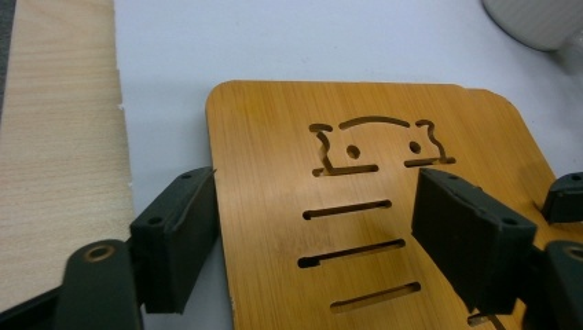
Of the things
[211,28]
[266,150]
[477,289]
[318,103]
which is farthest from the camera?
[211,28]

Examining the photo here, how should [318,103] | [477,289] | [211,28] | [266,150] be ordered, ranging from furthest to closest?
[211,28] > [318,103] > [266,150] > [477,289]

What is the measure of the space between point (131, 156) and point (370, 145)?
0.096 meters

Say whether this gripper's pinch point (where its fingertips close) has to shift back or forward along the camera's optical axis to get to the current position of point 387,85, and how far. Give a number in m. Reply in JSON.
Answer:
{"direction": "forward", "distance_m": 0.036}

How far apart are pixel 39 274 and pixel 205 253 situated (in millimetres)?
67

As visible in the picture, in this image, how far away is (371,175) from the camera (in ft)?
0.366

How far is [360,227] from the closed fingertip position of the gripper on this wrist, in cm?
2.4

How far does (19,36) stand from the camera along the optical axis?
5.50 inches

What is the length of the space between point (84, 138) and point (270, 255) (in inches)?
3.90

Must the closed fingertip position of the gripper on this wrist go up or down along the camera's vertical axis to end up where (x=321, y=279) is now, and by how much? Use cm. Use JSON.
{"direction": "down", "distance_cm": 2.8}

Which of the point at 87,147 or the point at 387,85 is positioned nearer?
the point at 87,147

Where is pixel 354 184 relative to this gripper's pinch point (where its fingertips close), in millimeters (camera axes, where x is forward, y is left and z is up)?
(1, -15, 0)

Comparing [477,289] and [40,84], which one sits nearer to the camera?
[477,289]

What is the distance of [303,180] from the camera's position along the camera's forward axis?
0.101 metres

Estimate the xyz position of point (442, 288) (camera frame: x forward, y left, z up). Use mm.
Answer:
(95, -48, -39)

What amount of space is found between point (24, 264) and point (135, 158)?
0.051m

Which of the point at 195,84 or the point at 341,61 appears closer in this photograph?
the point at 195,84

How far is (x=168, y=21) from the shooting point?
0.143 metres

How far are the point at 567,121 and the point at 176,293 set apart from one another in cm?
25.4

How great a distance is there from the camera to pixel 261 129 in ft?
0.348

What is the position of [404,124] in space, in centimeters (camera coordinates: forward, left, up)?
(14.4, -5.5, 2.0)

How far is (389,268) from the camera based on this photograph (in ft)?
0.344

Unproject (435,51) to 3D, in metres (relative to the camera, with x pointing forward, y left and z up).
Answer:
(0.191, -0.093, 0.073)

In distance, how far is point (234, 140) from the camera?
10.1cm

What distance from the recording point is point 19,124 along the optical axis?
123 millimetres

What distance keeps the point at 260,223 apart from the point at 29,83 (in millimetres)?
127

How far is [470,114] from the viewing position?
15.7 centimetres
